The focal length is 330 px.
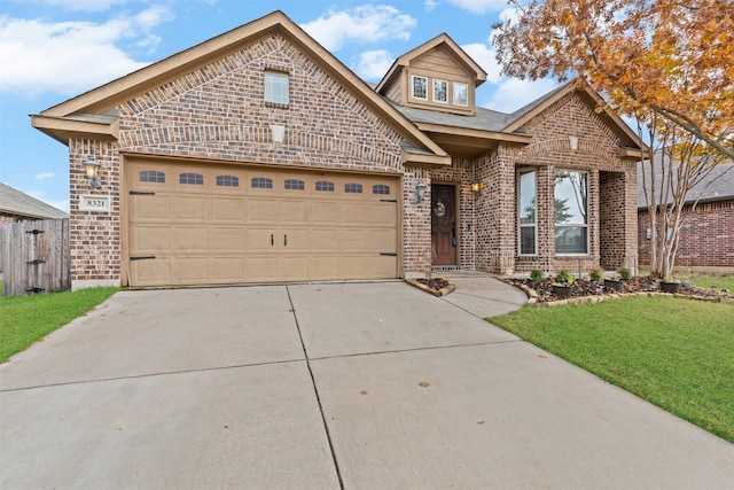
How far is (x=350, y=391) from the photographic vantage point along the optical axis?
8.64 ft

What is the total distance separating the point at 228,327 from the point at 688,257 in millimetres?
16515

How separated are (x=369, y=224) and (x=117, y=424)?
576 centimetres

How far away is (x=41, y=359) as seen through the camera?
10.4ft

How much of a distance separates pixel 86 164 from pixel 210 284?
2.89 meters

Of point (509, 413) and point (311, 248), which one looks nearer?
point (509, 413)

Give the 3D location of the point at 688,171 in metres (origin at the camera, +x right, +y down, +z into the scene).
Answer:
(8.38, -1.91, 8.49)

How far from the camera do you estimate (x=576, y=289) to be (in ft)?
21.9

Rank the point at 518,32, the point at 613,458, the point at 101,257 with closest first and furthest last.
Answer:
the point at 613,458 < the point at 101,257 < the point at 518,32

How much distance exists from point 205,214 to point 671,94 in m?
8.97

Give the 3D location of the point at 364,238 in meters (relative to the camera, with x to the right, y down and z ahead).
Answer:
(-0.06, -0.16, 7.37)

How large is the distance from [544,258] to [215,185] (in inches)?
328

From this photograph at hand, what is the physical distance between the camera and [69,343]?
140 inches

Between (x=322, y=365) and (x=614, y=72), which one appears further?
(x=614, y=72)

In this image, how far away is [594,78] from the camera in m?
6.19

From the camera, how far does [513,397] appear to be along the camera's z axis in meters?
2.59

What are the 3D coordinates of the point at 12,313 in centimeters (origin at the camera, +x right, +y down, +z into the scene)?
(-505, 98, 463)

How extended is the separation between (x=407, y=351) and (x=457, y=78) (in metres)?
10.1

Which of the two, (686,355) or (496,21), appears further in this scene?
(496,21)

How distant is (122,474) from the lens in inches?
68.4

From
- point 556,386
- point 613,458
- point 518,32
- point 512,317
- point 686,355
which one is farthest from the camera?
point 518,32

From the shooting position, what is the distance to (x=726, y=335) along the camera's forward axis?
4.27 meters

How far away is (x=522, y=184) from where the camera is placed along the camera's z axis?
360 inches
